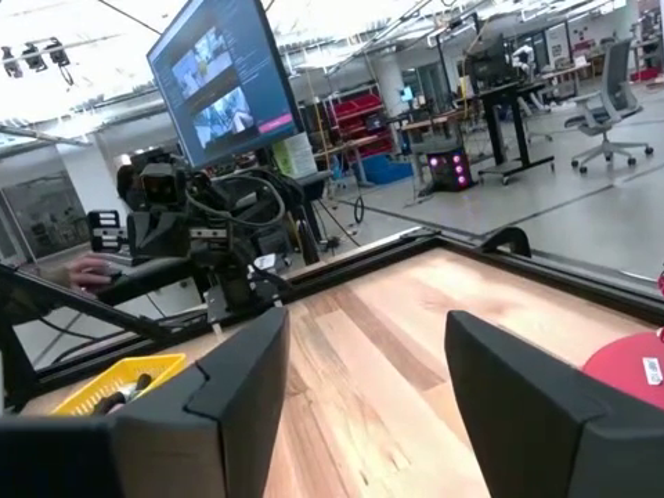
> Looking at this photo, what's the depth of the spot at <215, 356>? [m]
0.078 meters
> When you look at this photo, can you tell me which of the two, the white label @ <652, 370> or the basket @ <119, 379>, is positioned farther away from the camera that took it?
The basket
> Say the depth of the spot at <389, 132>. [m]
5.622 meters
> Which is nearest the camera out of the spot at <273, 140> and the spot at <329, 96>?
The spot at <273, 140>
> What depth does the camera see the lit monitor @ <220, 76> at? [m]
1.222 meters
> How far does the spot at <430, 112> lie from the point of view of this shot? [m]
5.404 meters
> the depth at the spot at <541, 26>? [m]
5.015 meters
